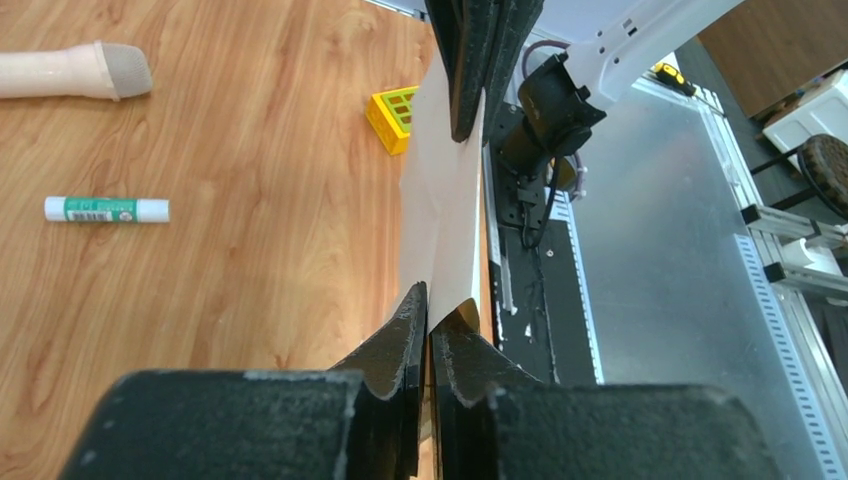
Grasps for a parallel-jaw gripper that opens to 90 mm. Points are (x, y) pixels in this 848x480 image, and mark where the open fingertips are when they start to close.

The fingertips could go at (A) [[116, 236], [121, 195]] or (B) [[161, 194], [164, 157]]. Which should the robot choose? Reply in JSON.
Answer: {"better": "A", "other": "misses"}

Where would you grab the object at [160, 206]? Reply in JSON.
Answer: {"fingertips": [[111, 236], [115, 196]]}

